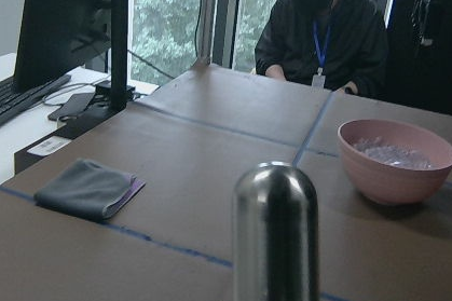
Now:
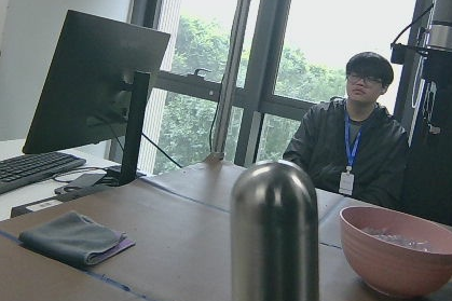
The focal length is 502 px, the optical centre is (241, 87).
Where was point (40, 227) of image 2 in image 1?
[52, 183]
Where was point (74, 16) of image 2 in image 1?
out of view
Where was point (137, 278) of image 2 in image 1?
[155, 225]
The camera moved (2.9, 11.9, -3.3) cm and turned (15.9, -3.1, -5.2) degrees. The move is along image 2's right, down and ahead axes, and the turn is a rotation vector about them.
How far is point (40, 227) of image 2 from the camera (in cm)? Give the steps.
Match in image 1: (52, 183)
Lens distortion: small
Corrected for the turn = (52, 183) rotated by (-15.9, 3.1, 5.2) degrees = (52, 317)
Parallax in y = 317 - 227 = 90 px
Pixels from centre = 317 - 87 = 230 px
Depth = (focal length * move down - pixels from centre * move ahead) / parallax = (502 * 11.9 - 230 * (-3.3)) / 90 = (5973.8 - (-759)) / 90 = 6732.8 / 90 = 74.8 cm
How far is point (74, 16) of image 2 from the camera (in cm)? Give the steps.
Match in image 1: out of view, so can't triangulate
Depth ~ 103.5 cm
